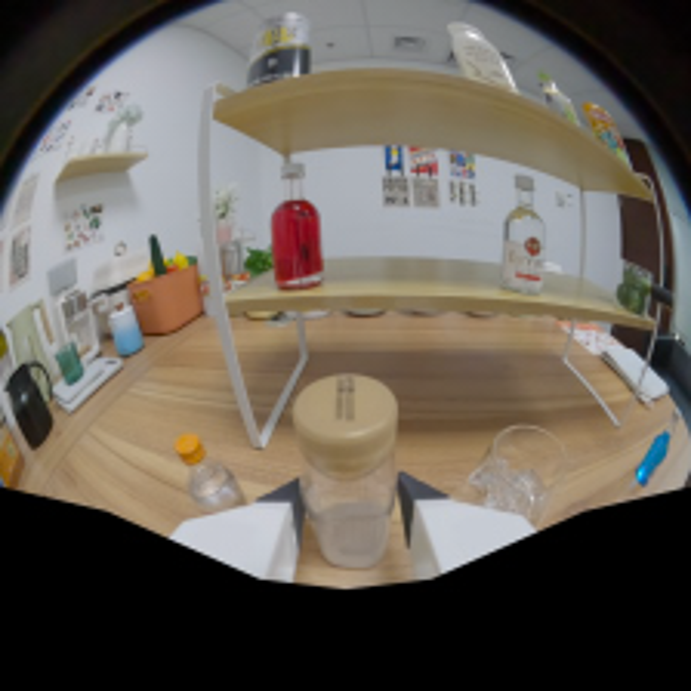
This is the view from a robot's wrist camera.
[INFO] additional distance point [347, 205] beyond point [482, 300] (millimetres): 1606
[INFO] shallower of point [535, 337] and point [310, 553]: point [310, 553]
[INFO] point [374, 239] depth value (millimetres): 1864
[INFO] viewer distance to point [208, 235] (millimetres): 164
